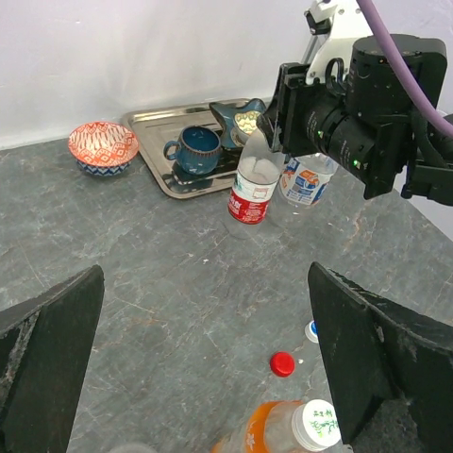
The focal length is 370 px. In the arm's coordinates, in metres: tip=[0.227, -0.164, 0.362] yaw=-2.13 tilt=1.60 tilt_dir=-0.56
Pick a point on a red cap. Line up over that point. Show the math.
Red cap: pixel (281, 362)
Going straight down, the gripper lands at: (146, 448)
Error right in the image ≈ 0.170 m
Error up in the image ≈ 0.105 m
Image right, in the arm's axes = (cos(yaw), sin(yaw)) = (cos(-2.13), sin(-2.13)) = (-0.531, -0.848)
Image up, in the arm's axes = (-sin(yaw), cos(yaw)) = (0.848, -0.531)
Move = error right · image right + error up · image up = 0.170 · (-0.531, -0.848) + 0.105 · (0.848, -0.531) = (-0.001, -0.200) m
Goal = tip + move = (0.227, -0.164) + (-0.001, -0.200) = (0.226, -0.364) m
Distance to move = √((-0.001)² + (-0.200)²) = 0.200 m
Lined up to begin with (within 0.02 m)? 0.200 ≥ 0.02, so no
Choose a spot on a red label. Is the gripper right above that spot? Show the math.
Red label: pixel (245, 211)
Going straight down, the gripper lands at: (146, 448)
Error right in the image ≈ 0.119 m
Error up in the image ≈ 0.324 m
Image right, in the arm's axes = (cos(yaw), sin(yaw)) = (cos(-2.13), sin(-2.13)) = (-0.531, -0.848)
Image up, in the arm's axes = (-sin(yaw), cos(yaw)) = (0.848, -0.531)
Move = error right · image right + error up · image up = 0.119 · (-0.531, -0.848) + 0.324 · (0.848, -0.531) = (0.212, -0.273) m
Goal = tip + move = (0.227, -0.164) + (0.212, -0.273) = (0.439, -0.437) m
Distance to move = √(0.212² + (-0.273)²) = 0.346 m
Lined up (within 0.02 m)? 0.346 ≥ 0.02, so no
